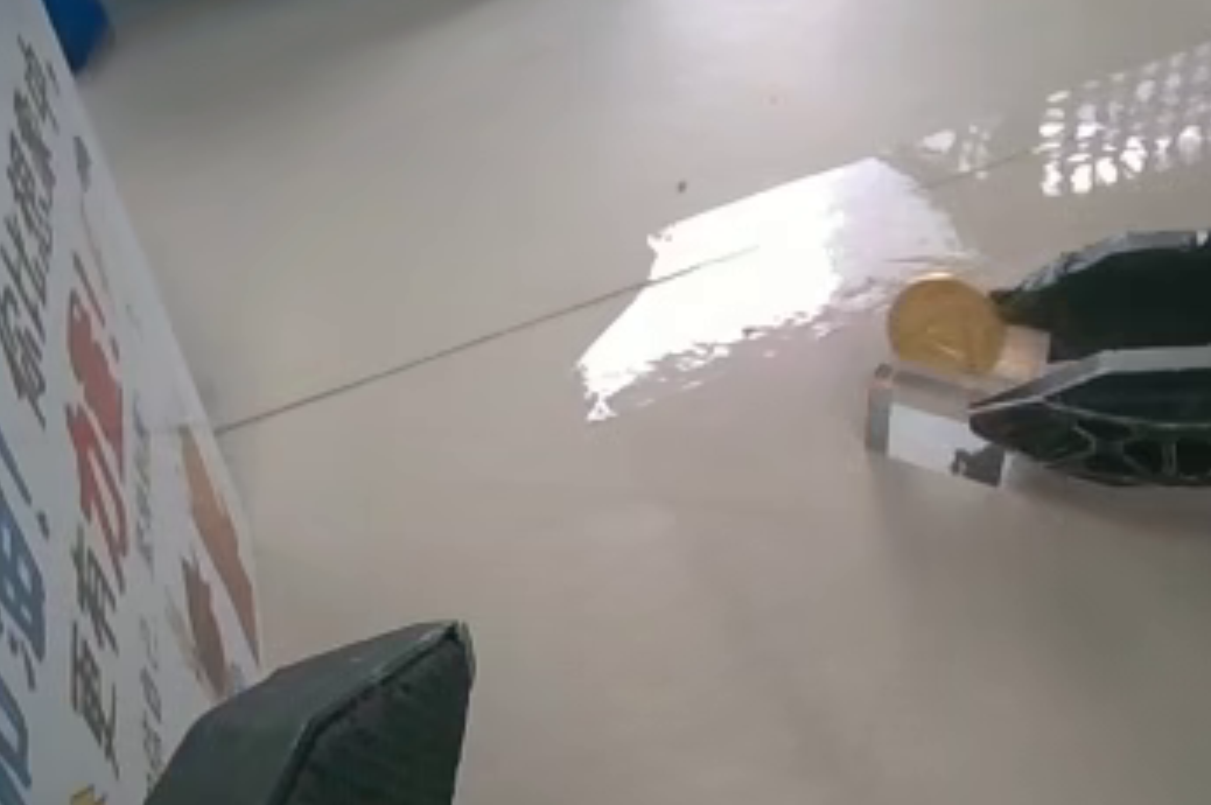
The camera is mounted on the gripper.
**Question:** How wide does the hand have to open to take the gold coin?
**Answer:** Looks like 24 mm.

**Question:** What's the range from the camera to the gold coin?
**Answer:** Around 285 mm.

